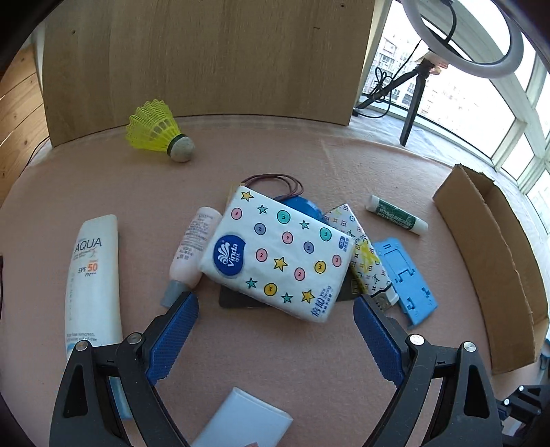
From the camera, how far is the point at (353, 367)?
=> 10.9 centimeters
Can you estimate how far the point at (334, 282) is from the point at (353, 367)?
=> 6.2 centimeters
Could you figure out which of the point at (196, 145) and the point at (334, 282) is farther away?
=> The point at (196, 145)
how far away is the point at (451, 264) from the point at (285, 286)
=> 19.7 centimeters
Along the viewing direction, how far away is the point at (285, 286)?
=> 10.2 centimeters
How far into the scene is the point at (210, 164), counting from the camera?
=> 19.4 centimeters
